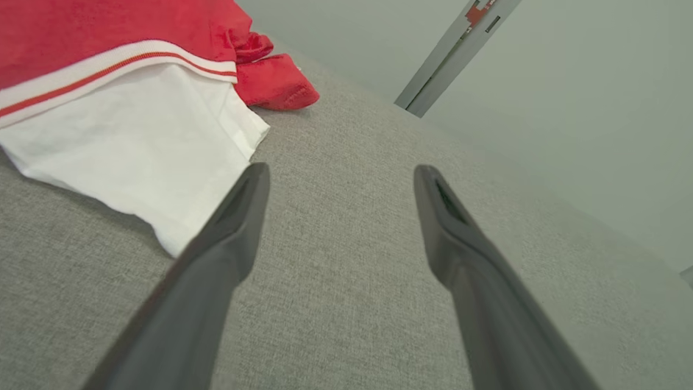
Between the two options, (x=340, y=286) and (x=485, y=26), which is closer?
(x=340, y=286)

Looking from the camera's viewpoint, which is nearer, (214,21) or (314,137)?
(214,21)

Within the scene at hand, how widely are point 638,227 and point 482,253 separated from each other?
117.6cm

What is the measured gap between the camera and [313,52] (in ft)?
2.348

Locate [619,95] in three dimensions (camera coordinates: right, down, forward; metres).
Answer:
(0.570, -0.208, 0.739)

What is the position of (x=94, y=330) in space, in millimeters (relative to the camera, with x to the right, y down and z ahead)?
(-108, 58, 152)

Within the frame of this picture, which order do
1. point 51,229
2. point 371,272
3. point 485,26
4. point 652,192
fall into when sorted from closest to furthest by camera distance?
1. point 51,229
2. point 371,272
3. point 485,26
4. point 652,192

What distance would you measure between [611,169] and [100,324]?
1029 mm

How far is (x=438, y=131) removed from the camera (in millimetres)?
465

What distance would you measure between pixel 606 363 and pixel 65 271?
0.393 metres

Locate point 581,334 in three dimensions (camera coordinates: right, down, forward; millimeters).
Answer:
(200, 118, 321)

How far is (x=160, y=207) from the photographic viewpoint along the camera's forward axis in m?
0.190

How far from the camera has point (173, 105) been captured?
0.203 m

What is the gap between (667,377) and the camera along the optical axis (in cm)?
35.9

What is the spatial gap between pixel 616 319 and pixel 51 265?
1.522ft

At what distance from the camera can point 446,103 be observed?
0.782 metres

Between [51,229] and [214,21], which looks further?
[214,21]

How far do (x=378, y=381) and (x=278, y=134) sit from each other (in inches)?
7.20

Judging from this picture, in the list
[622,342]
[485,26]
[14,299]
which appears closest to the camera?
[14,299]

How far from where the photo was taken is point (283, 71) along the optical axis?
287mm

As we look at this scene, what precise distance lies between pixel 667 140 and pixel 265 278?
3.242 feet

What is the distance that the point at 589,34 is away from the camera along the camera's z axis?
2.174ft

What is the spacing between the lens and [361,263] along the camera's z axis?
9.59 inches
